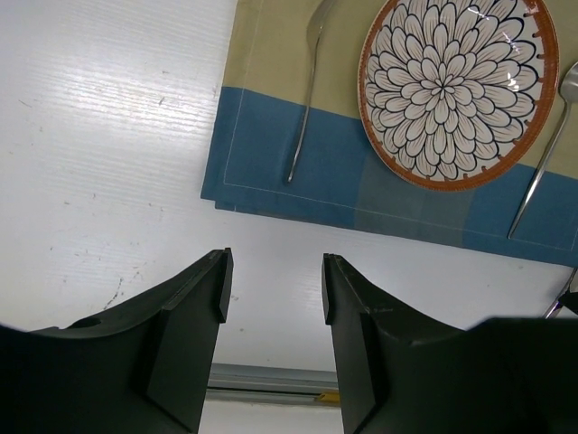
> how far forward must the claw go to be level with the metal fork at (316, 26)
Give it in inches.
About 10.5 in.
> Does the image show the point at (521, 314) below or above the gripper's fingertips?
Below.
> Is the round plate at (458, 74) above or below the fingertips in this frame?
Above.
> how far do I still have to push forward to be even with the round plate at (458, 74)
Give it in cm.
About 26.1 cm.
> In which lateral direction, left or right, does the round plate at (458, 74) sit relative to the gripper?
Right.
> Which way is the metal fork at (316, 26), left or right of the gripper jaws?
Right.
